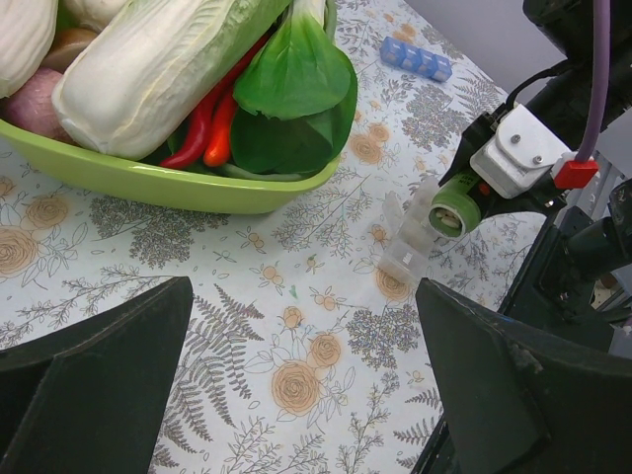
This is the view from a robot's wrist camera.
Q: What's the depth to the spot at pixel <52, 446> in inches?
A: The spot at pixel <52, 446> sits about 2.8 inches away.
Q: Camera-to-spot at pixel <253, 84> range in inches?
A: 11.6 inches, roughly.
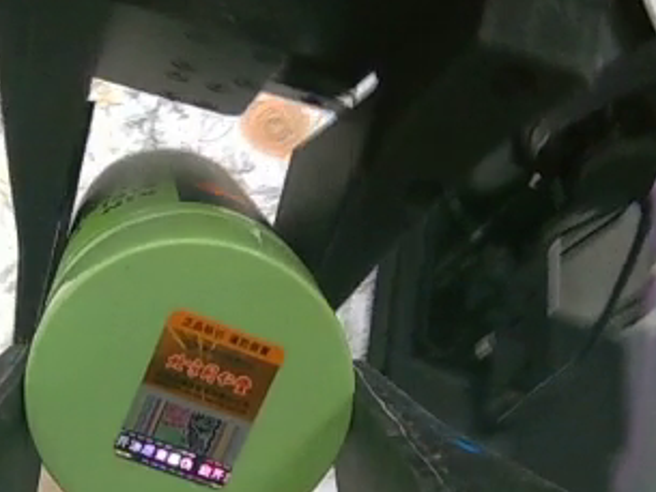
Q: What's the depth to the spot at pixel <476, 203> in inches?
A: The spot at pixel <476, 203> sits about 17.4 inches away.
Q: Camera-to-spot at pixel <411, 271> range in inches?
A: 16.9 inches, roughly.
